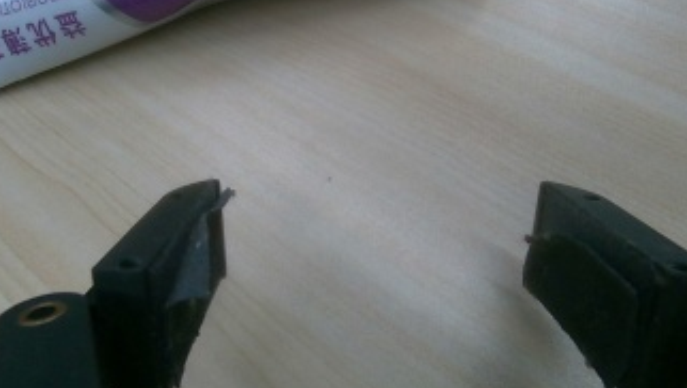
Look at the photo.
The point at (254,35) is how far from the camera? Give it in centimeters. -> 15.8 cm
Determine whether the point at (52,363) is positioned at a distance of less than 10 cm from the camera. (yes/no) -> yes
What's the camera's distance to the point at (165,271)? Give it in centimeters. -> 6.8 cm
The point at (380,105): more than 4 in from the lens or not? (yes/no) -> yes
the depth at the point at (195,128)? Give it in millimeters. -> 144 mm
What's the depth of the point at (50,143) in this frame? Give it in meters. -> 0.147 m
